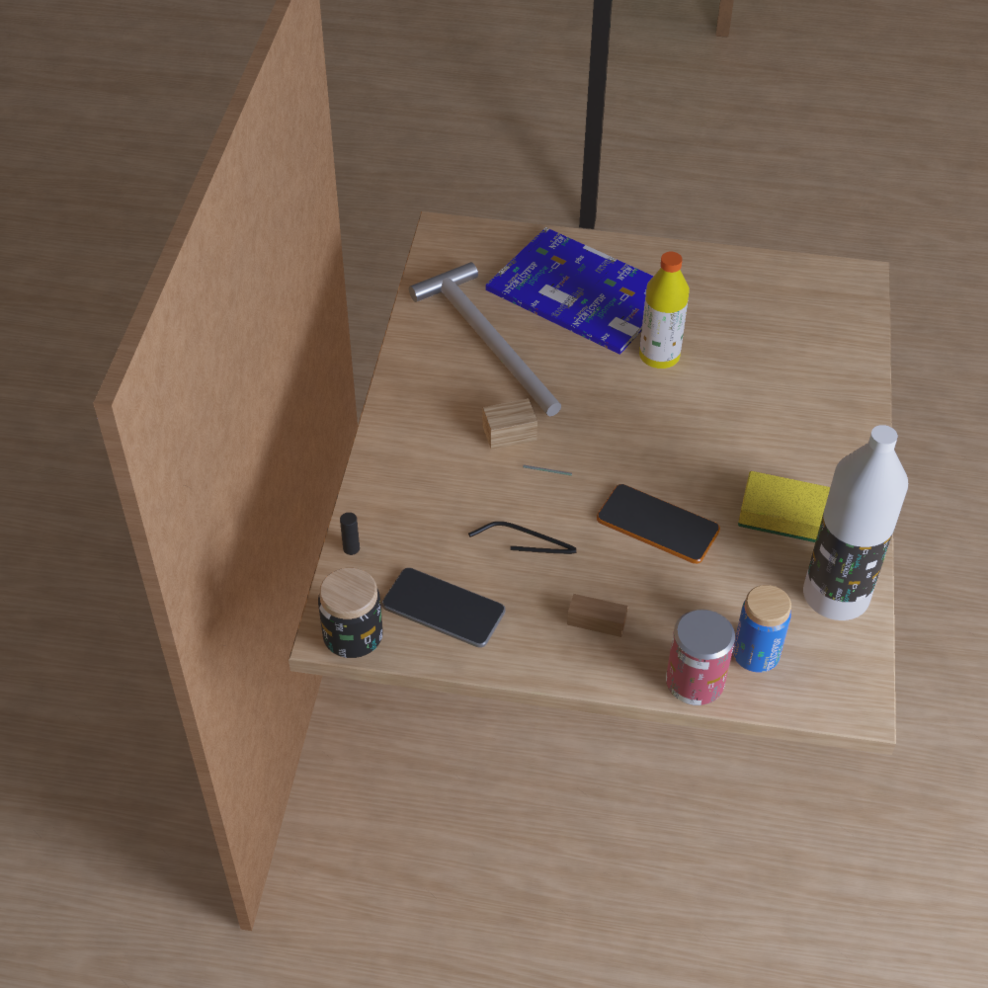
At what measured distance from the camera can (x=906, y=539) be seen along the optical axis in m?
3.15

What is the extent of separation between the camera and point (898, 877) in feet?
8.75

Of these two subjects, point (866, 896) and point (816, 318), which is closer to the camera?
point (816, 318)

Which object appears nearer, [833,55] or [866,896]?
[866,896]

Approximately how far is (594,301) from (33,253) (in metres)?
1.88

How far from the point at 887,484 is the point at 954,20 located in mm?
3052

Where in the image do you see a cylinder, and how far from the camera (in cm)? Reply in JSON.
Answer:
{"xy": [350, 534], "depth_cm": 201.5}

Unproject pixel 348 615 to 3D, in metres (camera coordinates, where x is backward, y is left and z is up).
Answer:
(-1.870, 0.179, -0.149)

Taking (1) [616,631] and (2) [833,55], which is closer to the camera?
(1) [616,631]

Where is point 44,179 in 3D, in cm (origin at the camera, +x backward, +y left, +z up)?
(-389.6, 114.9, 80.5)

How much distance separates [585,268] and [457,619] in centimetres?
70.6

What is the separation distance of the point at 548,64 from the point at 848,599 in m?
2.66

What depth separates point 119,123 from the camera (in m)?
4.05

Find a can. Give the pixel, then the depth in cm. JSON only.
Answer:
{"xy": [699, 656], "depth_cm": 181.9}

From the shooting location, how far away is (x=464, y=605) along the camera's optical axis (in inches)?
78.29

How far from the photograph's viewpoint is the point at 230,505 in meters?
2.12

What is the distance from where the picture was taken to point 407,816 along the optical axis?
2.74 m

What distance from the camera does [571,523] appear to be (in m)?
2.09

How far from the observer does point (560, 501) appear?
2114 mm
